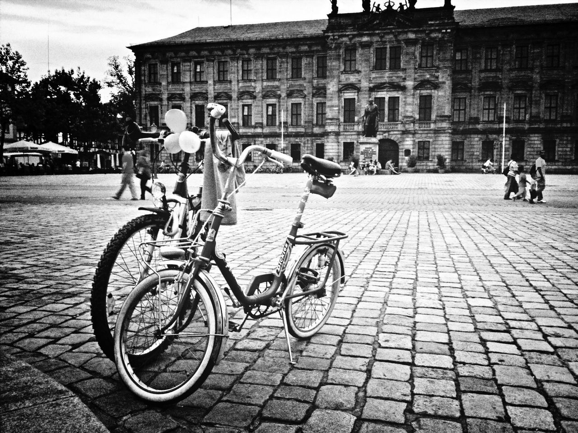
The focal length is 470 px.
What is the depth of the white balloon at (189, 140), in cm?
271.7
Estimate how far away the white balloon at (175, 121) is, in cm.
280.1
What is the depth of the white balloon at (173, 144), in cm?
285.5
